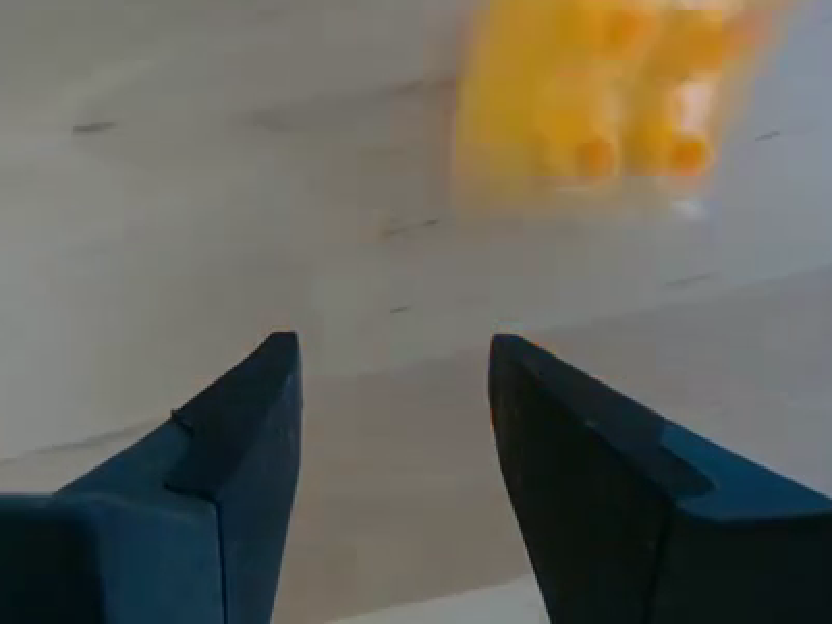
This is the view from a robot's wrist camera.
Operator: Relative to the gripper, how far over to the left or right is the orange block @ <615, 75>?
Robot: Right: 1.6 in
Operator: After going 2 in forward, am I still short of the orange block @ <615, 75>?
Robot: No
